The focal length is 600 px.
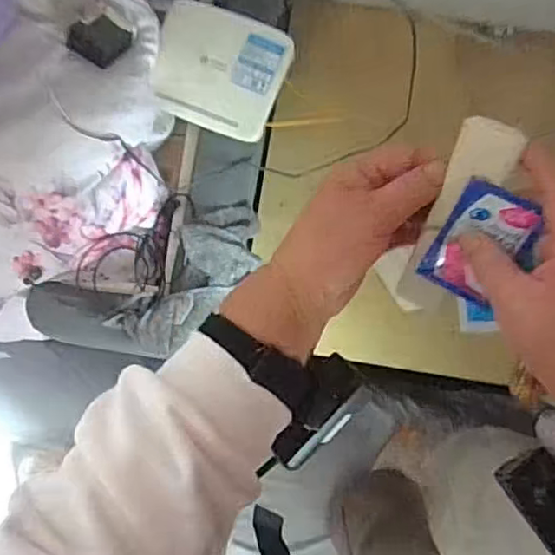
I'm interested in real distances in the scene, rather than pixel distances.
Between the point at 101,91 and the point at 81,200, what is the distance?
10.1cm

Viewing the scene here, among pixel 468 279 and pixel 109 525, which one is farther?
pixel 468 279

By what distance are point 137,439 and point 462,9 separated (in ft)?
2.045

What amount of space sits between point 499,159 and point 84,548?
263mm

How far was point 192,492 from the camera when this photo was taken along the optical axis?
0.272 metres

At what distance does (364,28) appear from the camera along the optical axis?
707 millimetres

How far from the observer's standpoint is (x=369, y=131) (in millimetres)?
732

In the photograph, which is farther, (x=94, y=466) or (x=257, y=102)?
(x=257, y=102)

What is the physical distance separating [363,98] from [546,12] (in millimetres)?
212

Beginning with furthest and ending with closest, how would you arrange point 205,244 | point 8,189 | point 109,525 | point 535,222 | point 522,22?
1. point 522,22
2. point 205,244
3. point 8,189
4. point 535,222
5. point 109,525

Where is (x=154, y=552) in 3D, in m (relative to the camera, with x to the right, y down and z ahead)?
(-0.053, 0.119, 0.263)

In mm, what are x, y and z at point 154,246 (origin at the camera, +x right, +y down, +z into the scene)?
(-127, -32, 625)

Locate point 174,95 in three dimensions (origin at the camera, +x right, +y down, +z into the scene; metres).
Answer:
(-0.099, -0.175, 0.579)

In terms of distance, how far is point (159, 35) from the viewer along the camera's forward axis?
1.943 feet

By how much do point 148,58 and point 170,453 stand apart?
0.431 metres

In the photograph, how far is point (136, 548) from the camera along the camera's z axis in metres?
0.260

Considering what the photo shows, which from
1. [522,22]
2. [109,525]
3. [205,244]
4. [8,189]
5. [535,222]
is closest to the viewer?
[109,525]

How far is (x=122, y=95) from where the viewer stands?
0.560 m

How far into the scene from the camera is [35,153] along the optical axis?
0.520 metres

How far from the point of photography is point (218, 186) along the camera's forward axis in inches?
23.70

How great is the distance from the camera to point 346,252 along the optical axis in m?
0.312

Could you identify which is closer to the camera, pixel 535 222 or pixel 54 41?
pixel 535 222

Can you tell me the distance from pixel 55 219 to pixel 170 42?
208 mm
